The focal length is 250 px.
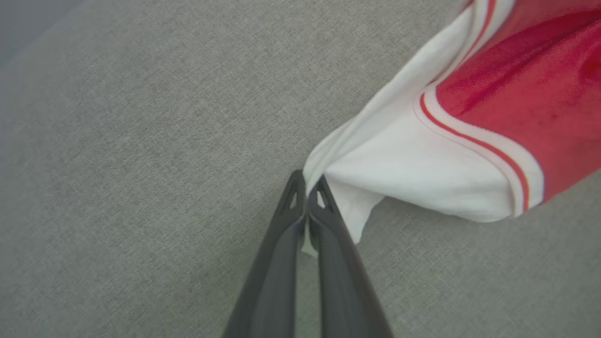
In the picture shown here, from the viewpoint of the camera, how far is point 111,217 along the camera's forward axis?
0.14m

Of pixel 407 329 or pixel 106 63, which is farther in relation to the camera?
pixel 106 63

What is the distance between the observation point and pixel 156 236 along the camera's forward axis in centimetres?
14.0

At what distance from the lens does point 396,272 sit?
140 mm

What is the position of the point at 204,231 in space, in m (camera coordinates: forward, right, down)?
(0.141, -0.055, 0.036)

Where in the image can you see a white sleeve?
(417, 163)

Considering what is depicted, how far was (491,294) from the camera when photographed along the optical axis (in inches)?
5.55

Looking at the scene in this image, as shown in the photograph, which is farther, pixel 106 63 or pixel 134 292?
pixel 106 63

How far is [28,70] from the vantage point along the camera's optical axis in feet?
0.54

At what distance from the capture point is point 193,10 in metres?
0.17

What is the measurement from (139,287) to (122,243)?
0.090 ft

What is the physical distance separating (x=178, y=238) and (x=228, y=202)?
0.116ft

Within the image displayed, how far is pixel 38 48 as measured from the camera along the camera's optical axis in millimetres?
170

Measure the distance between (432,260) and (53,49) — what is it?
29.8 centimetres

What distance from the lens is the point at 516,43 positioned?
5.47 inches

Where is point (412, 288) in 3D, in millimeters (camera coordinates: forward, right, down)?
(139, 63, 68)

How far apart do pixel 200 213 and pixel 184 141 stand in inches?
1.79
